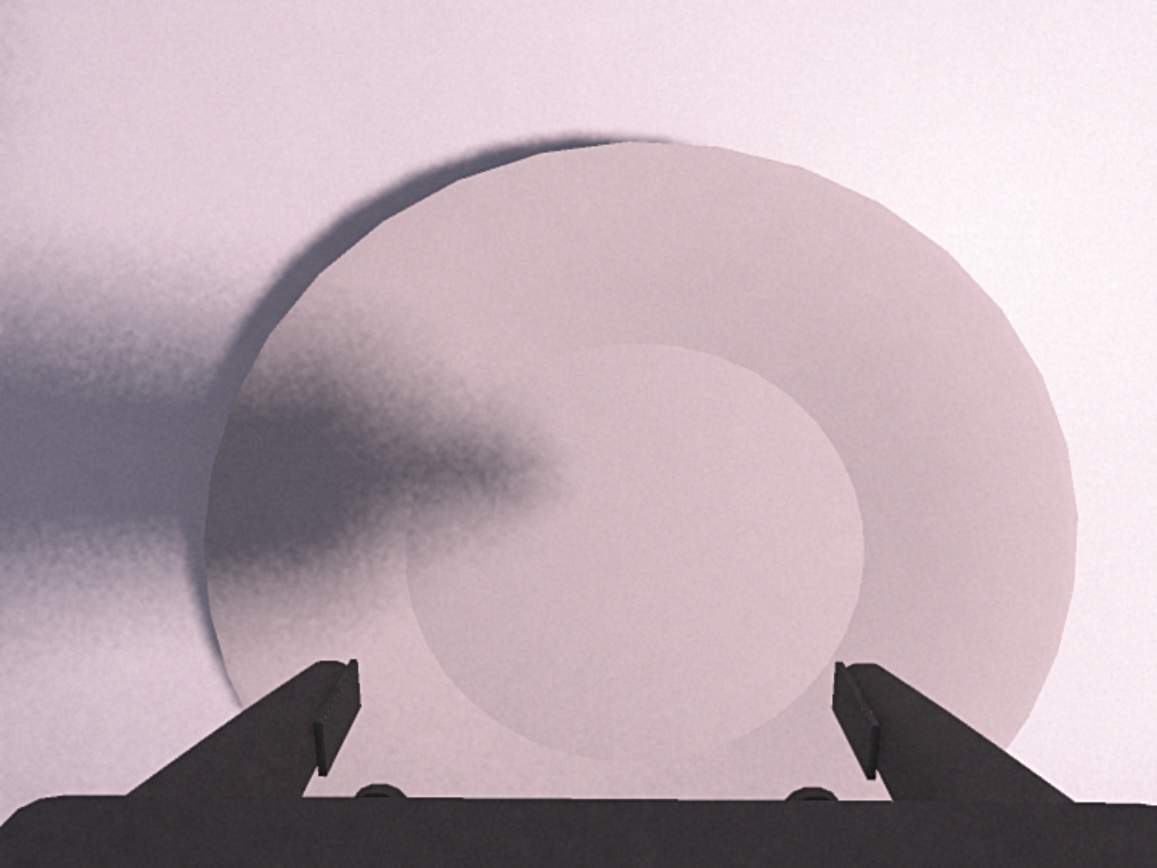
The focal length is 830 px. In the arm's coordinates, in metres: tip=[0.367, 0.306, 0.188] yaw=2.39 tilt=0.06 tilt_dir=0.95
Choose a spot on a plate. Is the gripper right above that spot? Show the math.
Plate: pixel (640, 484)
Spot straight below the gripper: (592, 471)
Error right in the picture ≈ 0.013 m
Error up in the picture ≈ -0.003 m
Picture right, in the arm's axes = (cos(yaw), sin(yaw)) = (cos(2.39), sin(2.39)) = (-0.731, 0.683)
Picture up, in the arm's axes = (-sin(yaw), cos(yaw)) = (-0.683, -0.731)
Move = error right × picture right + error up × picture up = 0.013 × (-0.731, 0.683) + (-0.003) × (-0.683, -0.731) = (-0.007, 0.011) m
Target = tip + move = (0.367, 0.306) + (-0.007, 0.011) = (0.360, 0.317) m
Length of the move = √((-0.007)² + 0.011²) = 0.013 m
Lined up (within 0.02 m)? 0.013 < 0.02, so yes
